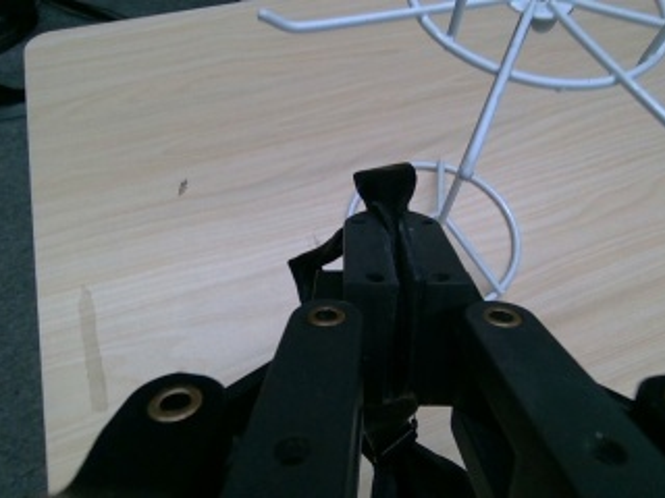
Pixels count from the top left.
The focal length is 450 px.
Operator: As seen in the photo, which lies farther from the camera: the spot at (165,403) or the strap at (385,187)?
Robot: strap at (385,187)
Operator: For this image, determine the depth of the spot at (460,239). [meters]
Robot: 0.349
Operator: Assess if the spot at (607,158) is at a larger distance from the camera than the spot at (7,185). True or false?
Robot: false
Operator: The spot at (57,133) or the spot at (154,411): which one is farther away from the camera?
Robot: spot at (57,133)
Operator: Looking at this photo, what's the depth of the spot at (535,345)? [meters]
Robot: 0.068
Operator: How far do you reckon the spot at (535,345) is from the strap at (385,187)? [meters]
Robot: 0.063
